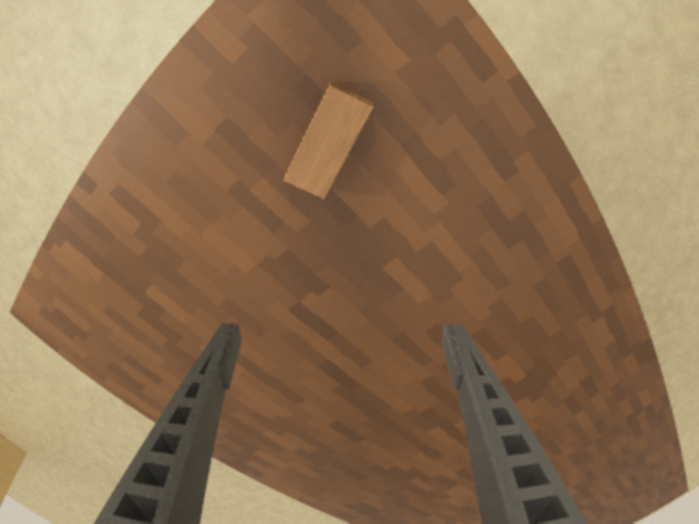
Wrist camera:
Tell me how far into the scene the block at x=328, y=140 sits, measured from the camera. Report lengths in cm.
Roughly 35.3 cm.

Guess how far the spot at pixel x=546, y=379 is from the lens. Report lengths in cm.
The spot at pixel x=546, y=379 sits about 55.8 cm away.

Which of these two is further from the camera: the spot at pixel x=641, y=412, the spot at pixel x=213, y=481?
The spot at pixel x=213, y=481, I'd say.

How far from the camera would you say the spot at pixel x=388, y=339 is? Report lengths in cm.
Depth: 50.8 cm.

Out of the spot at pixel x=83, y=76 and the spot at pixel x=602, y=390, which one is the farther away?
The spot at pixel x=83, y=76, I'd say.

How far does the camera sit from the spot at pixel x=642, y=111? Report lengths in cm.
I'd say 97.7 cm.

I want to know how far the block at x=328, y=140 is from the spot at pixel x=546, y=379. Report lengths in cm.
46.7 cm

